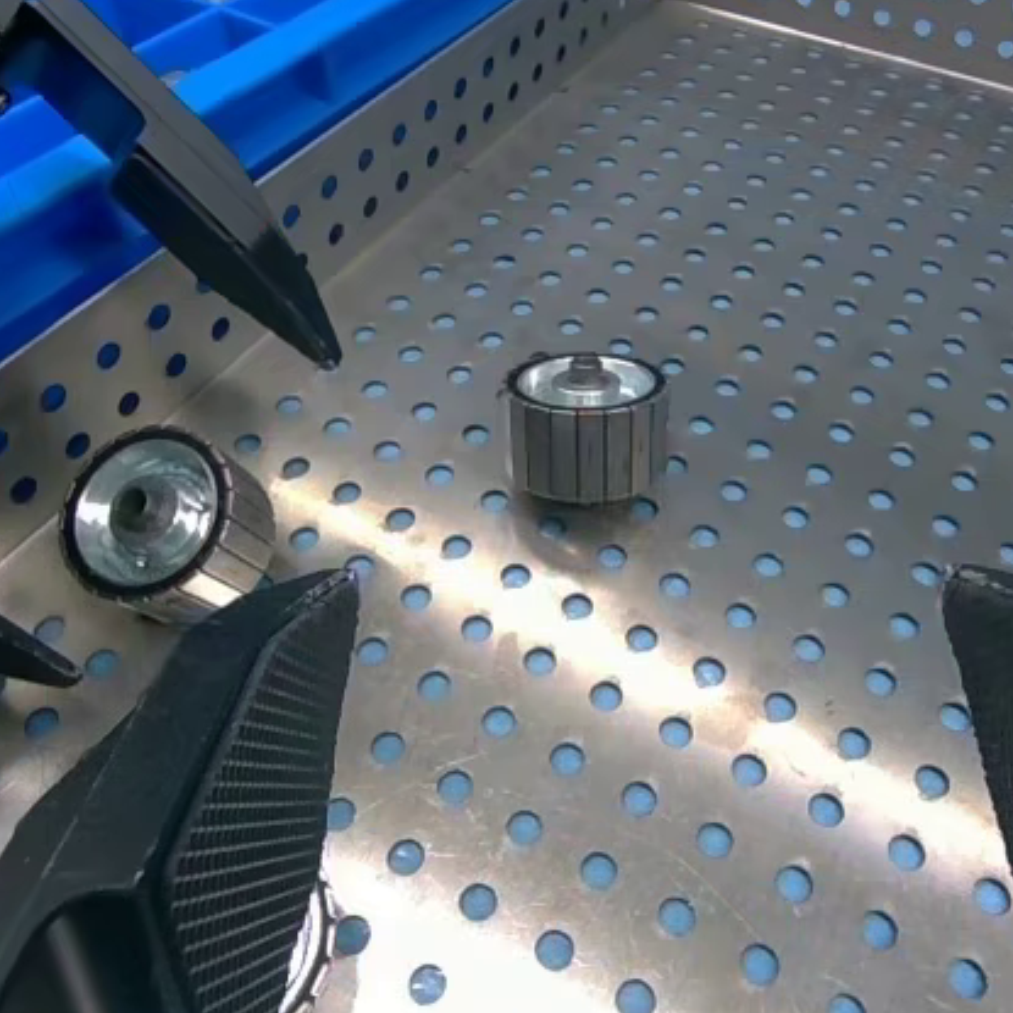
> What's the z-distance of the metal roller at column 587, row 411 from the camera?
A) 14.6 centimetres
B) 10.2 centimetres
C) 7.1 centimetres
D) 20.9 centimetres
D) 20.9 centimetres
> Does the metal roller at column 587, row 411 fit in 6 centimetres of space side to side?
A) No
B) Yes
B) Yes
